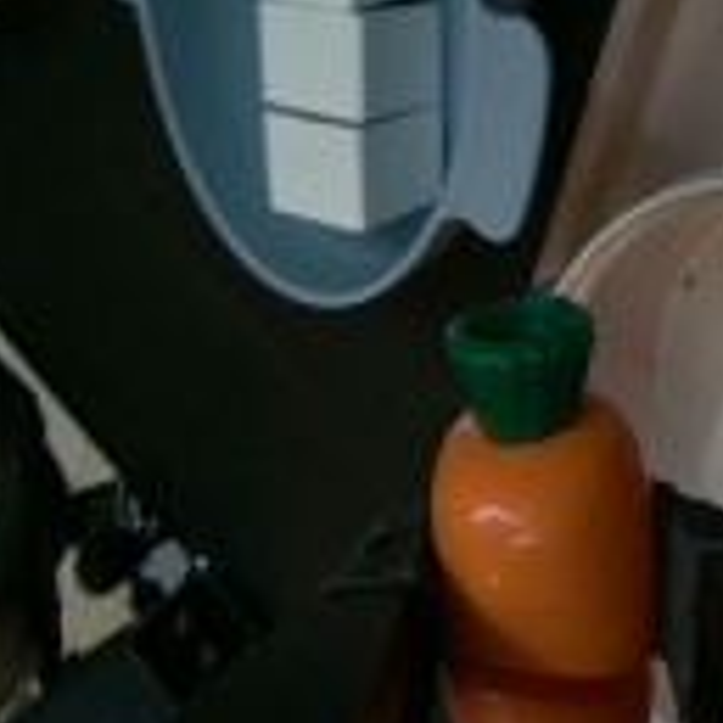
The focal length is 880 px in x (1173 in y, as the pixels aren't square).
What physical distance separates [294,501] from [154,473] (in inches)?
4.21

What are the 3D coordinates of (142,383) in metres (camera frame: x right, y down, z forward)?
(-0.104, 0.009, 0.449)

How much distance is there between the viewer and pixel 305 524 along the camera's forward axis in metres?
0.38

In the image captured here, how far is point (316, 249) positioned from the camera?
28.1cm

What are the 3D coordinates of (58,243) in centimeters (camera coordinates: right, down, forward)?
(-14.9, -4.3, 47.3)

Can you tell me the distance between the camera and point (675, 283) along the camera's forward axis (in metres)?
0.22

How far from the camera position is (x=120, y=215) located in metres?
0.43

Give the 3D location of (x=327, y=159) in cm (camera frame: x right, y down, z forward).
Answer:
(-0.9, -4.3, 25.7)

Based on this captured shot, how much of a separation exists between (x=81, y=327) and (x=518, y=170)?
1.077 ft

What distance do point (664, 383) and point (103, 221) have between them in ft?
0.95

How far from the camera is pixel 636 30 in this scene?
0.22 metres

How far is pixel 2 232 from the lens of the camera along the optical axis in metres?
0.51

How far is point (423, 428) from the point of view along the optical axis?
320 mm

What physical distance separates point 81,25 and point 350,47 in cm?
21.1

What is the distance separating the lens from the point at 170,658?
431 mm

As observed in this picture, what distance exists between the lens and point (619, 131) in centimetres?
22.9
